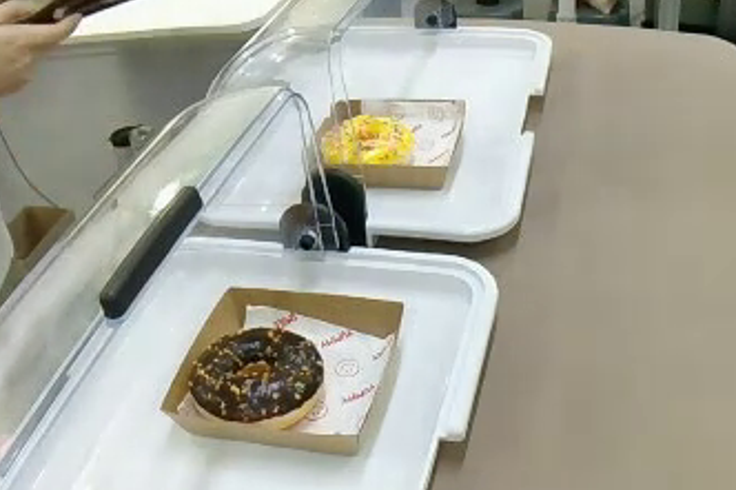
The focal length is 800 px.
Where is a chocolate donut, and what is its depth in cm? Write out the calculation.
Location: (264, 373)
Endpoints: (194, 368), (320, 383)
Size in the image = √((320 − 194)² + (383 − 368)²) = 127 px
Actual size ≈ 8.8 cm
Depth = focal length × actual size / size in the image = 800 × 8.8 / 127 = 55.4 cm
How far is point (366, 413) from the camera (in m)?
0.530
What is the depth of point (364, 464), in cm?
51.2
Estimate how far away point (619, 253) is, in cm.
66.3
